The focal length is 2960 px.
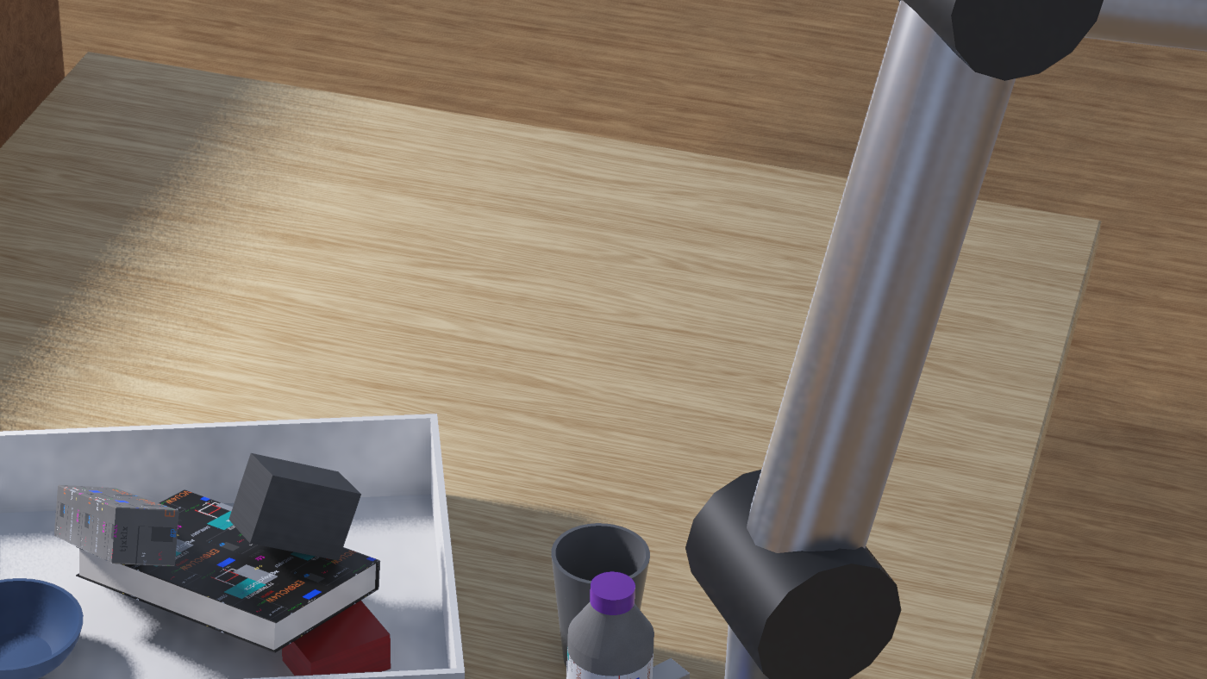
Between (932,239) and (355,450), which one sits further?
(355,450)

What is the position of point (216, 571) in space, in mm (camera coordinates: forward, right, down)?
(2084, -272, 163)

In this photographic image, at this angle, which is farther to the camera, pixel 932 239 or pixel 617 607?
pixel 617 607

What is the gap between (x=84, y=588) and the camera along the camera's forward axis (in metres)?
2.164

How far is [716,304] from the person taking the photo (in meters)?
2.506

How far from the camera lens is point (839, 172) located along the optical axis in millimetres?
3904

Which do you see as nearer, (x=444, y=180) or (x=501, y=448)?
(x=501, y=448)

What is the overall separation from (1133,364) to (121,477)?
1.656m

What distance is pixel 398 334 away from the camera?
2.456 m

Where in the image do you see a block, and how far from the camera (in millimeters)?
(294, 507), 2086 millimeters

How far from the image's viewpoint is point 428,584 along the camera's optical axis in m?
2.179

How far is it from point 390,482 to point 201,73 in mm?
697

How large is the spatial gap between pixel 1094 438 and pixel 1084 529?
0.177m

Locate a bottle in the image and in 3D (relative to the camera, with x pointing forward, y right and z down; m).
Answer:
(610, 633), at (1.975, 0.005, 0.196)

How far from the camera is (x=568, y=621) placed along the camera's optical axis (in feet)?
6.804

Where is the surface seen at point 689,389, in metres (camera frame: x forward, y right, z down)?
(2.401, 0.070, 0.041)

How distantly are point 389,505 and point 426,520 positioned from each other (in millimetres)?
34

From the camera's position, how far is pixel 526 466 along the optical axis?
7.574 feet

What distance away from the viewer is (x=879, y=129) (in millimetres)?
1729
